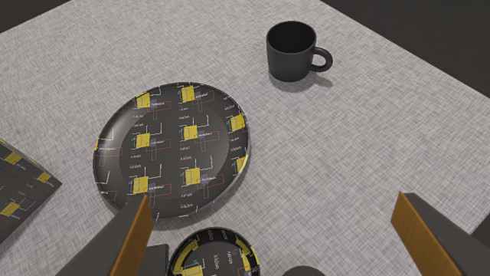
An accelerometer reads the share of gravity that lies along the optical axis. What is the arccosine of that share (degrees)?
32

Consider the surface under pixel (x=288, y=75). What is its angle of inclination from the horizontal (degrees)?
86

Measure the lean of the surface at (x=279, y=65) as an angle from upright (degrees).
2

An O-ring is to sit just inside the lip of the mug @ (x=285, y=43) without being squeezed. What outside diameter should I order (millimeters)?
66

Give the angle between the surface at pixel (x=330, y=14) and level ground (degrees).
0

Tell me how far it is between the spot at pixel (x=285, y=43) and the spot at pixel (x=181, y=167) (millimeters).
251

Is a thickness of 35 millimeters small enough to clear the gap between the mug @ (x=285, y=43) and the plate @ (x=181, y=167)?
yep

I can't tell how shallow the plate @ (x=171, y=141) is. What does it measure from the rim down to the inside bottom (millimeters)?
11

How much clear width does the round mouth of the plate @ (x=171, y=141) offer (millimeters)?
205

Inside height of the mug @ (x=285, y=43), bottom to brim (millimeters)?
54

